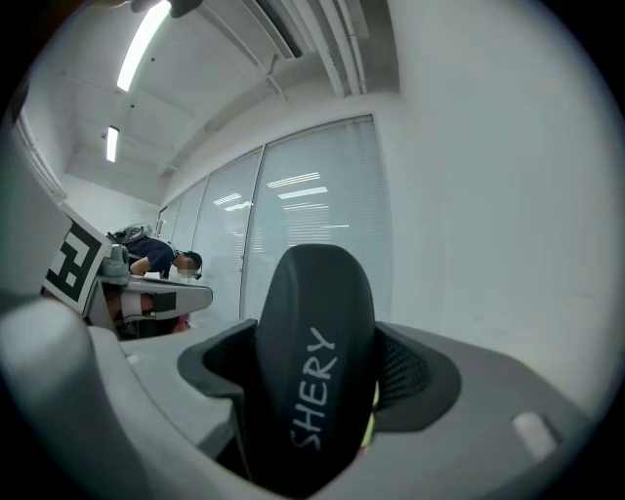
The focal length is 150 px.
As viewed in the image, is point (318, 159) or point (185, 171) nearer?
point (318, 159)

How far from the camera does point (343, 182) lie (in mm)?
926

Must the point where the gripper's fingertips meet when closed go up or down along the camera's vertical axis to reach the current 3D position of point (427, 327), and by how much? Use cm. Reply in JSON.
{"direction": "down", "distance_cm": 33.3}

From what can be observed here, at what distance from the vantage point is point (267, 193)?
1.19 m

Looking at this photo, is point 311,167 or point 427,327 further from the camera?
point 311,167

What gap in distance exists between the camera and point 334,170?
966 millimetres

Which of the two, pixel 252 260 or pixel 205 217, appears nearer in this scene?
pixel 252 260

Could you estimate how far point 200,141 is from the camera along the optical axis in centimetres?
216.3

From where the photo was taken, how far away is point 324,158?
101.8 cm

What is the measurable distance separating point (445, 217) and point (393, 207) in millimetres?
294

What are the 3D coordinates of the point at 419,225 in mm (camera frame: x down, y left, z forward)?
(-132, -559, 681)

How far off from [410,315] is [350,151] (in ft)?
3.66

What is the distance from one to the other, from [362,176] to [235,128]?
88.31 inches

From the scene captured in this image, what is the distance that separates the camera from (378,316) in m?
0.71

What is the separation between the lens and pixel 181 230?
72.80 inches

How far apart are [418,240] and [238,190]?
1582mm

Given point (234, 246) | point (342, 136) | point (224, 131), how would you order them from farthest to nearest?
point (224, 131), point (234, 246), point (342, 136)

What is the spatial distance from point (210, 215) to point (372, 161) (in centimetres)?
175.6

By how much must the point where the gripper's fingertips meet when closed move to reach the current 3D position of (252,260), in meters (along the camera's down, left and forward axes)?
(0.029, 0.484, 1.017)

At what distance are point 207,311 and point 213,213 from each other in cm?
108.9

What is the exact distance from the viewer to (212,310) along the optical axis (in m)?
1.26

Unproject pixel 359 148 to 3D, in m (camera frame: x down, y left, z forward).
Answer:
(-0.729, -0.330, 0.917)

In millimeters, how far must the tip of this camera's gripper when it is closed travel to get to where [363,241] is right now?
771

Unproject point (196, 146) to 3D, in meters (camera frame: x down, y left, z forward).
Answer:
(-2.219, 2.522, 2.282)

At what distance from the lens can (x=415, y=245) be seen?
0.68m

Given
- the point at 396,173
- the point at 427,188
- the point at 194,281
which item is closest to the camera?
the point at 427,188

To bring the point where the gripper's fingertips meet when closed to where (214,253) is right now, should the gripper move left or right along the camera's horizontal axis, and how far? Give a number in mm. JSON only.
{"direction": "left", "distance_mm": 1024}
